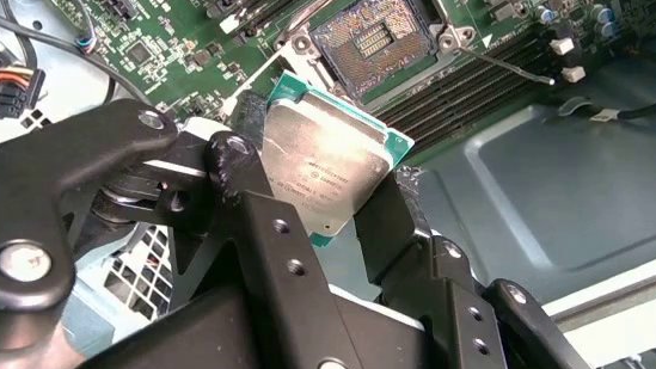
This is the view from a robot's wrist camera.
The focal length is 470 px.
The physical width of the chip at x=376, y=37 comes out to 6 cm.
The chip at x=376, y=37 has a depth from the camera of 28 cm.
